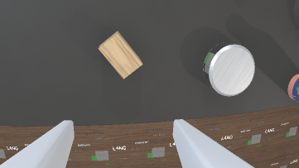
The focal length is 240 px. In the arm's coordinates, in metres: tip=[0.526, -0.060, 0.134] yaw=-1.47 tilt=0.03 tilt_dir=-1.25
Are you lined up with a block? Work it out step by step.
Block: pixel (120, 55)
Spot straight below the gripper: (119, 66)
Offset right in the picture ≈ 0.003 m
Offset up in the picture ≈ 0.017 m
Picture right, in the arm's axes = (cos(yaw), sin(yaw)) = (cos(-1.47), sin(-1.47)) = (0.101, -0.995)
Picture up, in the arm's axes = (-sin(yaw), cos(yaw)) = (0.995, 0.101)
Move = offset right × picture right + offset up × picture up = 0.003 × (0.101, -0.995) + 0.017 × (0.995, 0.101) = (0.017, -0.001) m
Goal = tip + move = (0.526, -0.060) + (0.017, -0.001) = (0.543, -0.061) m
Distance to move = √(0.017² + (-0.001)²) = 0.017 m
Lined up (within 0.02 m)? 0.017 < 0.02, so yes
